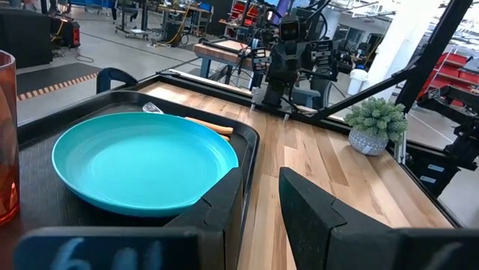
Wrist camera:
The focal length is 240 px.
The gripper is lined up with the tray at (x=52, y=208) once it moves 22.5 centimetres left and 11.4 centimetres down.
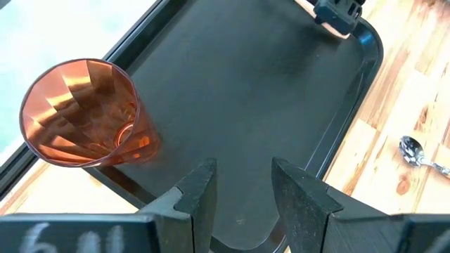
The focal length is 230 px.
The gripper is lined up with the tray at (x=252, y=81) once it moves 3.0 centimetres right and 0.0 centimetres up.
